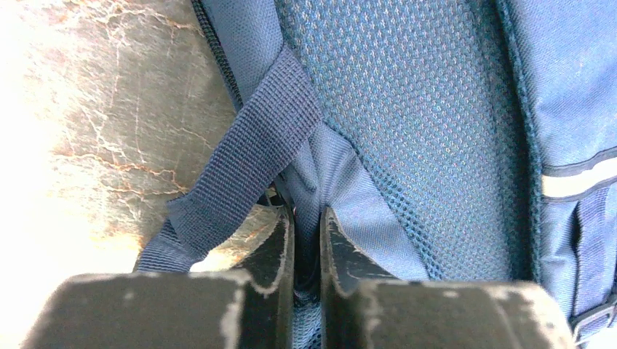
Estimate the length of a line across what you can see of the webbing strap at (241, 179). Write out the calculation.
Actual size ≈ 2.2 cm
Edge pixels: (211, 157), (261, 193)
Size in pixels = √((261 - 211)² + (193 - 157)²) = 62 px
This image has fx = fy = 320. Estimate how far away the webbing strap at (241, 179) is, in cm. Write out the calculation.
Distance = focal length · actual size / size in pixels = 320 · 2.2 / 62 = 11.4 cm
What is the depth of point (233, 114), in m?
0.15
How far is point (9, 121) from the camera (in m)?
0.10
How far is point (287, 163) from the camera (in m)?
0.12
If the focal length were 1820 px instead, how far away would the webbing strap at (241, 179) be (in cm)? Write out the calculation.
Distance = focal length · actual size / size in pixels = 1820 · 2.2 / 62 = 64.6 cm
